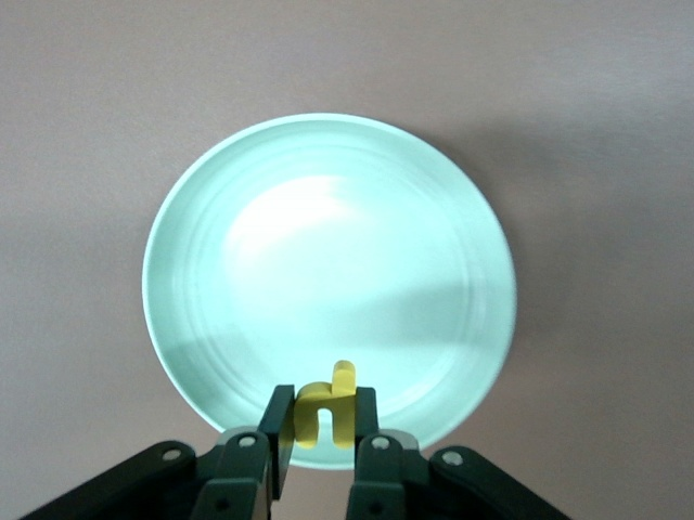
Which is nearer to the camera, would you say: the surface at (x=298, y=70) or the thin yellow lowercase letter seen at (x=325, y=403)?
thin yellow lowercase letter seen at (x=325, y=403)
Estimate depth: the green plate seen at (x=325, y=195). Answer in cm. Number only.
23.1
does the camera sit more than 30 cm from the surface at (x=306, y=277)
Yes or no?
no
